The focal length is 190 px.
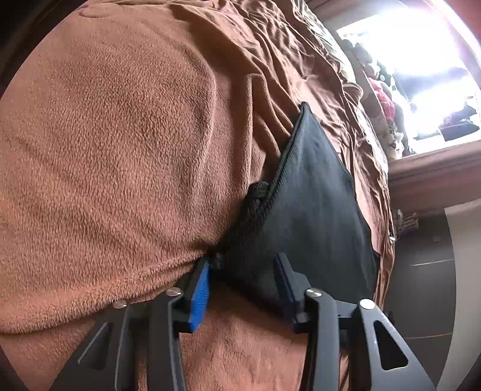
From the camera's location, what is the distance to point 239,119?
0.143m

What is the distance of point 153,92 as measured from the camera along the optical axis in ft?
0.314

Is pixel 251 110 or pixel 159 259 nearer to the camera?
pixel 159 259

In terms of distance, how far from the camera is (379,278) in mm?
485

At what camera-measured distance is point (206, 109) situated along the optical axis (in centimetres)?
12.2

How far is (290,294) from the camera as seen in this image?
0.241ft

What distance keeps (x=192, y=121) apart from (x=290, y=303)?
0.402ft

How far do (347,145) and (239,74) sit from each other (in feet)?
1.235

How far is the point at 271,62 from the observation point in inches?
9.00

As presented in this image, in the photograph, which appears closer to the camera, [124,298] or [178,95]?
[124,298]

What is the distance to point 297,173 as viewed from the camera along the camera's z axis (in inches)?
6.60

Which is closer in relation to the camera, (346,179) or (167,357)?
(167,357)

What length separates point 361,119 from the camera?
754mm

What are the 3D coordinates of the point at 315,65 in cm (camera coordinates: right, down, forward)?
(19.5, -38.1, 35.6)

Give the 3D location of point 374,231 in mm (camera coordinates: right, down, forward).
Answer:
(456, 79, 514)

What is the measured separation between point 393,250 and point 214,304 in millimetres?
925

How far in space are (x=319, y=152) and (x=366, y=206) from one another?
1.258 feet
